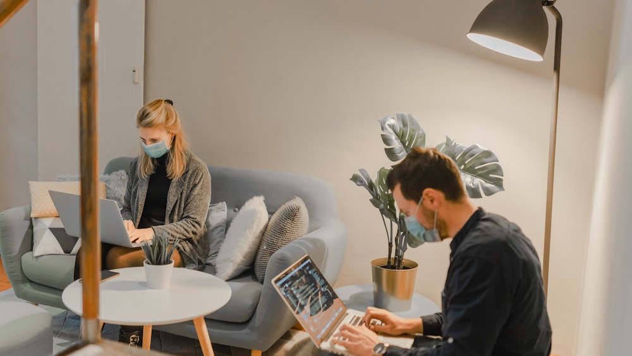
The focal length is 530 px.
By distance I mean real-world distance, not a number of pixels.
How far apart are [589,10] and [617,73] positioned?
0.88 meters

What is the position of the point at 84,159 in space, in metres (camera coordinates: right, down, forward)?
(-0.23, -0.02, 0.54)

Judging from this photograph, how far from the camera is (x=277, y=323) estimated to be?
2.28 m

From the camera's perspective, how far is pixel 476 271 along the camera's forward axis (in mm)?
1165

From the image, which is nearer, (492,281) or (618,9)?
(492,281)

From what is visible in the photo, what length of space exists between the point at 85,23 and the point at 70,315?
2839 millimetres

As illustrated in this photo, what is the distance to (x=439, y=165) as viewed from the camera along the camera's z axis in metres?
1.32

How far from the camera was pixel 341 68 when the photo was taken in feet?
9.64

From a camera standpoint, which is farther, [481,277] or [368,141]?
[368,141]

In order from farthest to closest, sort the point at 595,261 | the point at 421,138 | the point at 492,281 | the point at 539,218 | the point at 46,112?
the point at 46,112, the point at 539,218, the point at 421,138, the point at 595,261, the point at 492,281

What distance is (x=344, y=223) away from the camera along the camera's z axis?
2980 mm

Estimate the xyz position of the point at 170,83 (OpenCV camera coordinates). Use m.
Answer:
(-0.92, -0.60, 3.38)

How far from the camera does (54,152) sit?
3.62 meters

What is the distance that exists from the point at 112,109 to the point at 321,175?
59.2 inches

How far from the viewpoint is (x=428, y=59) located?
9.04 feet

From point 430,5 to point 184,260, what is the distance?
178 cm

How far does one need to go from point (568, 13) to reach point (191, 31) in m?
2.11

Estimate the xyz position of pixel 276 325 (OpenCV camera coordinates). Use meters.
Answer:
(-0.17, 0.63, 2.28)

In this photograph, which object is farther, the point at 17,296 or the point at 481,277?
the point at 17,296

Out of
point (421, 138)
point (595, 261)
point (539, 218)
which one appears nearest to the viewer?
point (595, 261)

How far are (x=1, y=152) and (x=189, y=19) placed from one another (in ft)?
6.11

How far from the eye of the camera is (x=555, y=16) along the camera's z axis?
1999mm

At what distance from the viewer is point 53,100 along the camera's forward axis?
141 inches
